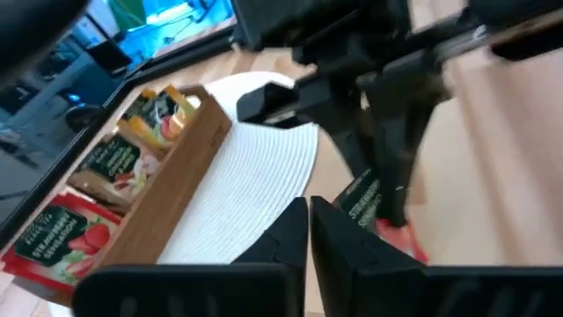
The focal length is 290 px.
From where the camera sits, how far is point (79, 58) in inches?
120.65

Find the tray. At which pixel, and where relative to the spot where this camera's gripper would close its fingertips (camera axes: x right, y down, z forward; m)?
(180, 170), offset (-0.121, -0.009, 0.196)

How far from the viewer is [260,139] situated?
32.2cm

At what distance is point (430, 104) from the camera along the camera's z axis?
152 mm

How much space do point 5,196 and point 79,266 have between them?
3.564m

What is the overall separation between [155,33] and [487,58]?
4553 mm

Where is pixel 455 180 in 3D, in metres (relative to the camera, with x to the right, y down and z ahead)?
(0.120, 0.013, 0.198)

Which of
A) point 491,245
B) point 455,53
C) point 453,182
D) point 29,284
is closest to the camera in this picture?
point 455,53

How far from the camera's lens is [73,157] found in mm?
524

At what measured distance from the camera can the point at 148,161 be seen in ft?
0.986

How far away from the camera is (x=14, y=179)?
287.4 cm

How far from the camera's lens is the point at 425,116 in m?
0.154

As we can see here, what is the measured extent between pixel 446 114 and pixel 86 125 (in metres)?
0.623

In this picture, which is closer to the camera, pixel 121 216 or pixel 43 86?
pixel 121 216

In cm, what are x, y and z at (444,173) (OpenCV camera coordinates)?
(11.6, 0.9, 20.5)

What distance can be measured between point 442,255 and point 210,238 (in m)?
0.186

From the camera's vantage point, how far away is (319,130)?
0.292 m

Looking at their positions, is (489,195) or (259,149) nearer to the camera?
(489,195)
